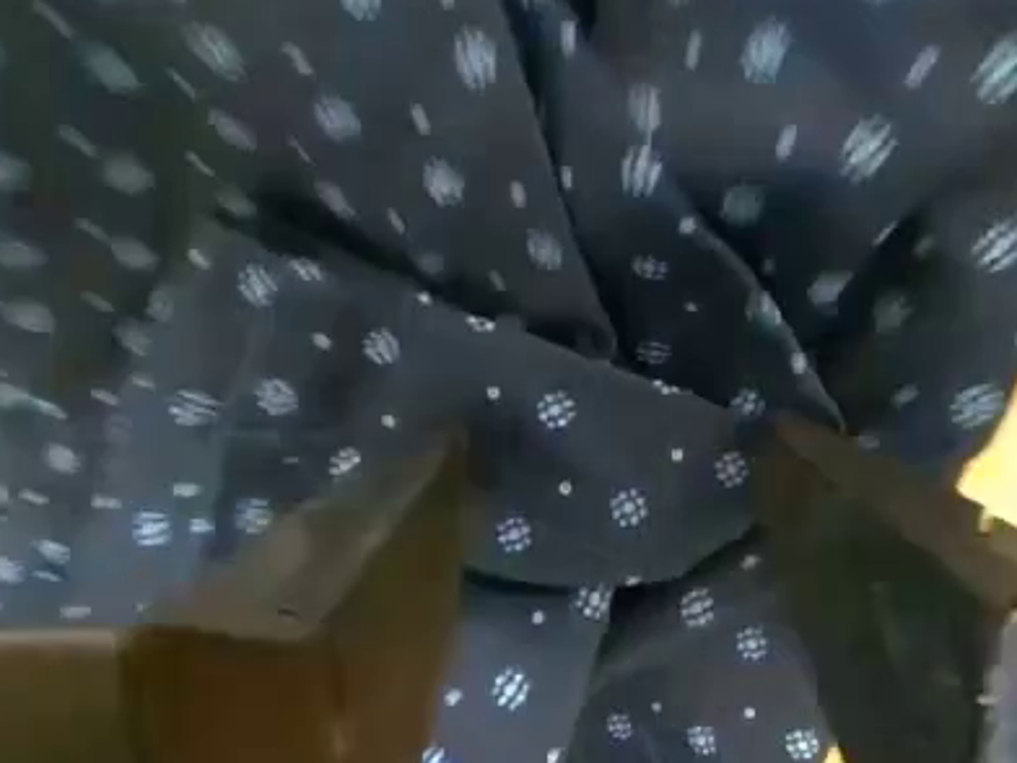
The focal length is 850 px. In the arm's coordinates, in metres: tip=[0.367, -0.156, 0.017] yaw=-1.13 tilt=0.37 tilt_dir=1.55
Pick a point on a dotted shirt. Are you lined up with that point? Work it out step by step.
Dotted shirt: pixel (618, 471)
Going straight down, the gripper lands at: (618, 449)
Gap right in the image ≈ 0.000 m
Gap up in the image ≈ -0.003 m
Image right, in the arm's axes = (cos(yaw), sin(yaw)) = (cos(-1.13), sin(-1.13)) = (0.427, -0.904)
Image up, in the arm's axes = (-sin(yaw), cos(yaw)) = (0.904, 0.427)
Move = gap right × image right + gap up × image up = 0.000 × (0.427, -0.904) + (-0.003) × (0.904, 0.427) = (-0.003, -0.001) m
New position = tip + move = (0.367, -0.156) + (-0.003, -0.001) = (0.364, -0.157) m
Distance to move = √((-0.003)² + (-0.001)²) = 0.003 m
Lined up (within 0.02 m)? 0.003 < 0.02, so yes
